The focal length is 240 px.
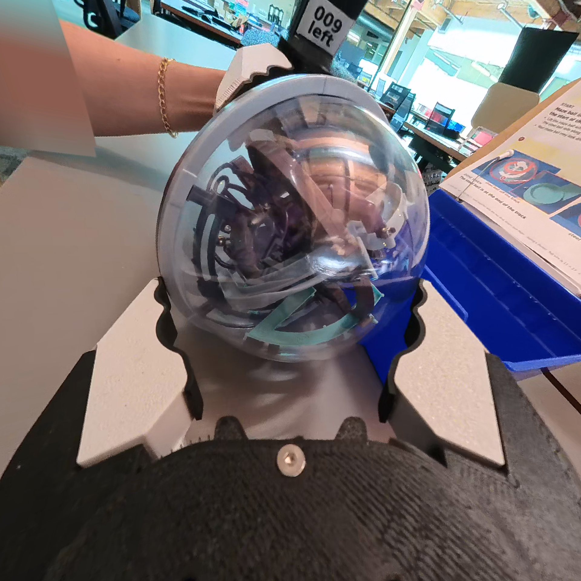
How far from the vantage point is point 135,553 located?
0.127 feet

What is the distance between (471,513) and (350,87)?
0.480 ft

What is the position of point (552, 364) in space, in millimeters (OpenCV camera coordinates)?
(153, 43, 143)

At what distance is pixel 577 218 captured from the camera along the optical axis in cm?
28.0

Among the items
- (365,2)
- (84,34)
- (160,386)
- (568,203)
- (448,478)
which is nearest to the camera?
(448,478)

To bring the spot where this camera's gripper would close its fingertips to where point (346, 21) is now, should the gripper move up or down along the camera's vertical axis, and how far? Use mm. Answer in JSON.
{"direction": "up", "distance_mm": 201}

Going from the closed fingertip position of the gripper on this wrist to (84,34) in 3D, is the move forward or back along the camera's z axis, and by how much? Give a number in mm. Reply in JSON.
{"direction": "forward", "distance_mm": 78}

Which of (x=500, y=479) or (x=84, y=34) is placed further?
(x=84, y=34)

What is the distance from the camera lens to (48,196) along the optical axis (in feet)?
0.746

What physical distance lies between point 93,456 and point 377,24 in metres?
7.585

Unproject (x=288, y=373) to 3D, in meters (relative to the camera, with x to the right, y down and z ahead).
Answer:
(-0.002, 0.066, 0.193)

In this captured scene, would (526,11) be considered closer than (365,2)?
No

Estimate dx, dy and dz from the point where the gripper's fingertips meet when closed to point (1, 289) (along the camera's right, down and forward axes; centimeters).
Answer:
(-19.2, 1.4, 0.9)

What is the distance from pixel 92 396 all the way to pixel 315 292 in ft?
0.293

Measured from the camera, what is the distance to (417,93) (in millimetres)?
4831

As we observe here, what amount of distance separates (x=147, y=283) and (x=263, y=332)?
0.134 meters

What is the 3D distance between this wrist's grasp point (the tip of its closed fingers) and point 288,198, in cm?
5.2

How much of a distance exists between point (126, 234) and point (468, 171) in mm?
471

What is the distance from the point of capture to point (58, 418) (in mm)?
60

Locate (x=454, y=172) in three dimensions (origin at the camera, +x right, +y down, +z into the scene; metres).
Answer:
(0.265, -0.191, 0.394)

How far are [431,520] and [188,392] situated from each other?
60 millimetres

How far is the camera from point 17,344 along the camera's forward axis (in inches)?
5.70

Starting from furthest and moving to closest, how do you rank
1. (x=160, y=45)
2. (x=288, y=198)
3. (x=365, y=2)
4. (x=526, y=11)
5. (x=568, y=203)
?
(x=526, y=11)
(x=160, y=45)
(x=568, y=203)
(x=365, y=2)
(x=288, y=198)

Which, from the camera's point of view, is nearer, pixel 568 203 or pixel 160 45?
pixel 568 203

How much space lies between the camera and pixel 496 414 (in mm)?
62

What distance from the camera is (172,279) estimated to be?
0.116 meters

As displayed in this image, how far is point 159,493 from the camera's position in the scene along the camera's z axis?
4.5 centimetres
